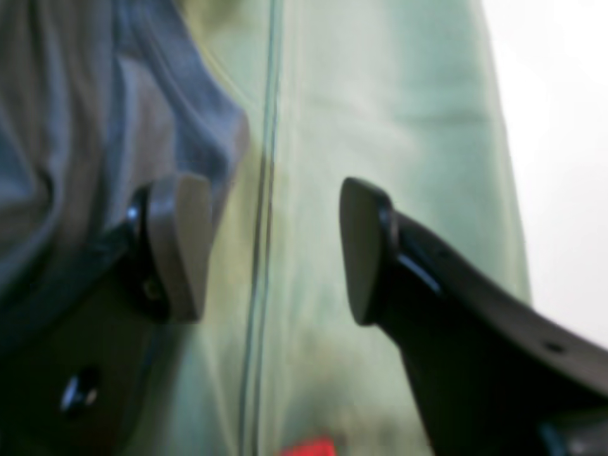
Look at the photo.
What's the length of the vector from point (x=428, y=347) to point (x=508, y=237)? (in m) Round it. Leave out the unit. 0.19
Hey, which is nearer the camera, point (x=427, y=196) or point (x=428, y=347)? point (x=428, y=347)
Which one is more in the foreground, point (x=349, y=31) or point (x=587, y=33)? point (x=349, y=31)
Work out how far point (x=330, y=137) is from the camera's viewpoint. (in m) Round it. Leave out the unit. 0.22
